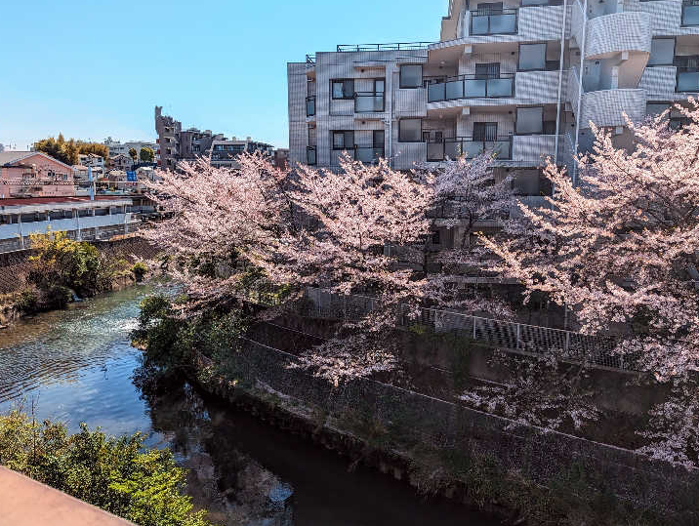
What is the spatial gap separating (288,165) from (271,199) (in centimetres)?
654

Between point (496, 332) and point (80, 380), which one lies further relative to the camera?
point (80, 380)

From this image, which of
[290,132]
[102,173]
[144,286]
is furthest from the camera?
[102,173]

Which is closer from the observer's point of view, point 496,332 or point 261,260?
point 496,332

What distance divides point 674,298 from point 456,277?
591 cm

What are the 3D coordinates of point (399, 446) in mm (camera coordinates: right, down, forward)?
(1234, 4518, 11926)

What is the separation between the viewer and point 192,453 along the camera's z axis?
13066 millimetres

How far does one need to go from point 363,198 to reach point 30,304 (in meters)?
18.5

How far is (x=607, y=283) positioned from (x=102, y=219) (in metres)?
34.9

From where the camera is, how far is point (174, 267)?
19069mm

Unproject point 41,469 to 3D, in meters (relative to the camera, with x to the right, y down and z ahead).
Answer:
(-4.93, 3.31, 7.69)

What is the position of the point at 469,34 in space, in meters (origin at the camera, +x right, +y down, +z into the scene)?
(4.76, -9.10, 19.49)

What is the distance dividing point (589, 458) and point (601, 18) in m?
14.8

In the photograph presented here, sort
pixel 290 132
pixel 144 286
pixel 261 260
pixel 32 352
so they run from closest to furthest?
pixel 261 260, pixel 32 352, pixel 290 132, pixel 144 286

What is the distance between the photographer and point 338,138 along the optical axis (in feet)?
74.6

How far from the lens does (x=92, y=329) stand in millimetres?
22071

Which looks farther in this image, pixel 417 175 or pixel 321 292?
pixel 417 175

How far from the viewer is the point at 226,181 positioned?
819 inches

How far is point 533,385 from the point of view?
11973 millimetres

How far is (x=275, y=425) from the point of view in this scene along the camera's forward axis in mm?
13998

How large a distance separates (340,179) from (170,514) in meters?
12.5

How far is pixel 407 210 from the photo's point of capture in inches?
596

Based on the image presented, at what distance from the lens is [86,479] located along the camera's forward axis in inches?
299
